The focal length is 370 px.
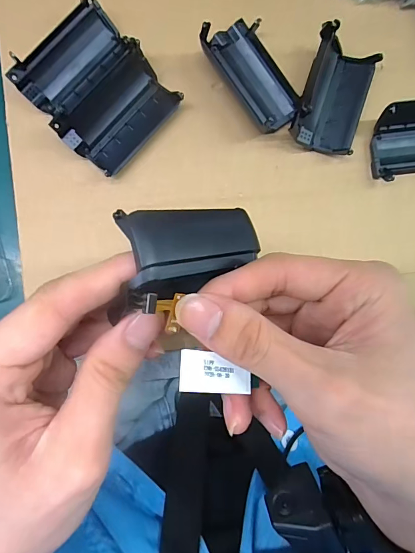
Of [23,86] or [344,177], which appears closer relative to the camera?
[23,86]

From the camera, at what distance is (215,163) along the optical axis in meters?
0.250

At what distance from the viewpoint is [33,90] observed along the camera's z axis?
23.4cm

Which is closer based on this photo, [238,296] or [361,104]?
[238,296]

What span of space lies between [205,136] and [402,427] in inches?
7.83

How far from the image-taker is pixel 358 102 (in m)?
0.251

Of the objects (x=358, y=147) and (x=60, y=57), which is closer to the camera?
(x=60, y=57)

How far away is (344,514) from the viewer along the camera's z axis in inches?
7.61

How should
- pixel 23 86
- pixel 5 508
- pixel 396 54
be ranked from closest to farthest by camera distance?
1. pixel 5 508
2. pixel 23 86
3. pixel 396 54

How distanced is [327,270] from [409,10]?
0.233 meters

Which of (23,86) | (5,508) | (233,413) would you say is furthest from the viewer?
(23,86)

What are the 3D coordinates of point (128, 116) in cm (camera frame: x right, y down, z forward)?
(-5.1, -10.4, 24.2)

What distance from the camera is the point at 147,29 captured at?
24.9 cm

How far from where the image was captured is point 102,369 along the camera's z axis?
0.464 ft

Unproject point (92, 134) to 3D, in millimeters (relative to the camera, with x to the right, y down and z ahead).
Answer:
(-73, -90, 237)

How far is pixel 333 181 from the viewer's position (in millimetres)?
259

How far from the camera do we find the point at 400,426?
0.131 meters

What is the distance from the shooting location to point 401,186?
259 mm

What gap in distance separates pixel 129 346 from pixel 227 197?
138 millimetres

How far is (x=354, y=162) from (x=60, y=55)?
205 millimetres

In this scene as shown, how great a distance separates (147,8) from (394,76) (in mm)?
175

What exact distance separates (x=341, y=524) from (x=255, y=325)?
135 mm

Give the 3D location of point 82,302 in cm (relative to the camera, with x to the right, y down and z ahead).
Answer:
(-4.4, 0.9, 13.1)
